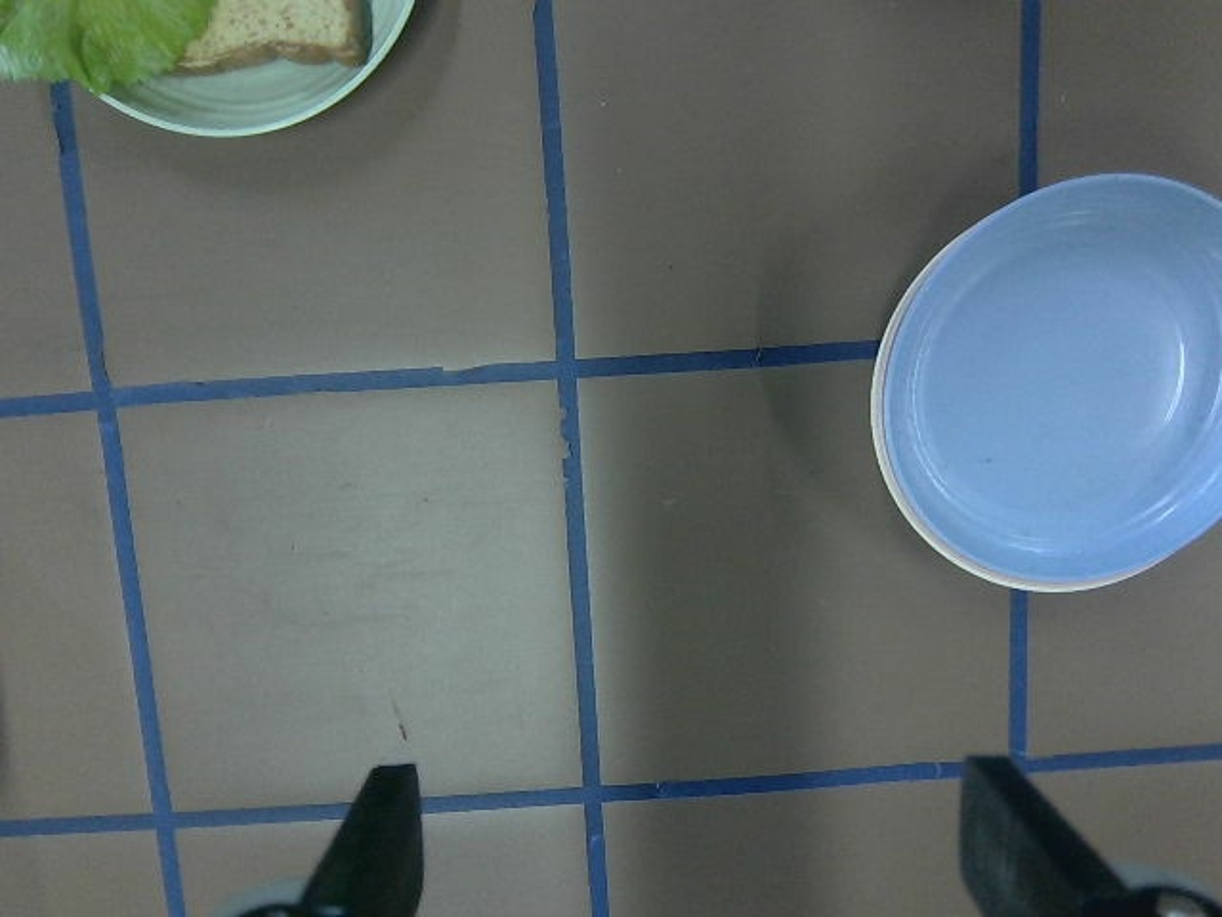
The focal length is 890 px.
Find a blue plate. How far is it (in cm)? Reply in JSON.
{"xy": [1051, 371], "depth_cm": 46.5}
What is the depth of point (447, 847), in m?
0.522
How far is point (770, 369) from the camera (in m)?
0.472
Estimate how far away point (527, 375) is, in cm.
47.1
